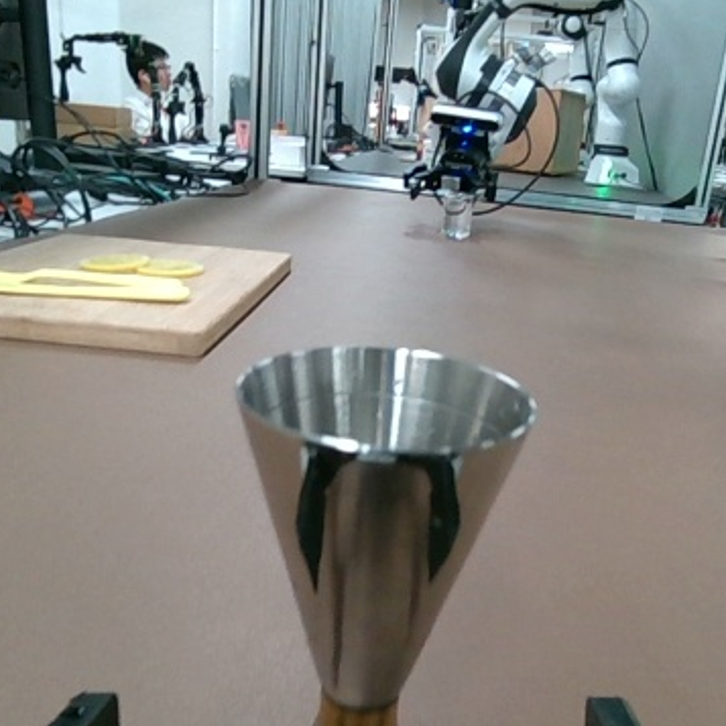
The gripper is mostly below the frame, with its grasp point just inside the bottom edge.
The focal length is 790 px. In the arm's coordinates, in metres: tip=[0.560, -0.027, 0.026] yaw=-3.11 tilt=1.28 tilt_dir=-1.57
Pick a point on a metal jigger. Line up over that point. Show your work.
Metal jigger: at (405, 511)
Spot straight below the gripper: (356, 711)
Offset right in the image ≈ 0.006 m
Offset up in the image ≈ -0.032 m (as if seen from straight overhead; perspective puts the point's pixel above the landing spot)
Image right, in the arm's axes = (cos(yaw), sin(yaw)) = (cos(-3.11), sin(-3.11)) = (-1.000, -0.032)
Image up, in the arm's axes = (-sin(yaw), cos(yaw)) = (0.032, -1.000)
Move = offset right · image right + offset up · image up = 0.006 · (-1.000, -0.032) + (-0.032) · (0.032, -1.000) = (-0.007, 0.032) m
Goal = tip + move = (0.560, -0.027) + (-0.007, 0.032) = (0.553, 0.005) m
Distance to move = √((-0.007)² + 0.032²) = 0.033 m
Lined up already (within 0.02 m)? 0.033 ≥ 0.02, so no
